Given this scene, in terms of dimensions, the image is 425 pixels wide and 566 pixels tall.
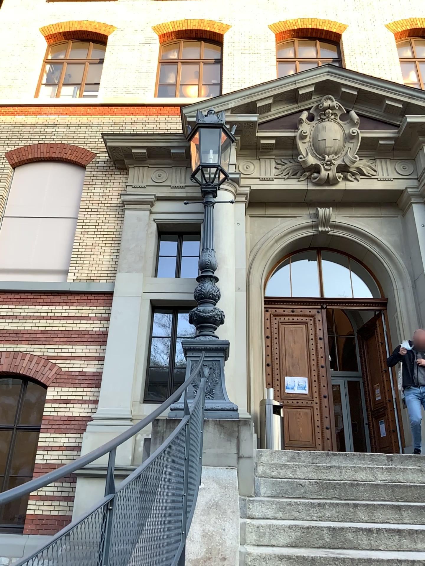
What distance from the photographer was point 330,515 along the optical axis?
3363 millimetres

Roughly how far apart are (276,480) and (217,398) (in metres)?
0.88

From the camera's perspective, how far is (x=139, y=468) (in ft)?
6.81

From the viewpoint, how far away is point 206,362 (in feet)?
14.6

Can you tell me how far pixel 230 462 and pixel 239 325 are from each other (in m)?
1.42

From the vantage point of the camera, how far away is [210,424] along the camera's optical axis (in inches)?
158

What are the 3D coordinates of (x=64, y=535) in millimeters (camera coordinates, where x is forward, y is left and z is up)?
(1534, 480, -841)

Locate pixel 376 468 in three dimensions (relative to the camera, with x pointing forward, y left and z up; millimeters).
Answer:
(4219, -1475, -1718)

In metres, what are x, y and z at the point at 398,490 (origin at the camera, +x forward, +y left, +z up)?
(3.79, -1.50, -1.72)

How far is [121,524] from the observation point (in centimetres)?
180

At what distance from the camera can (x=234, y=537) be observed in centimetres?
301

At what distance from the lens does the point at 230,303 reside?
495cm

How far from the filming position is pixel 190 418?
282 centimetres

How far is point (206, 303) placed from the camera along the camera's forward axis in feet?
15.6
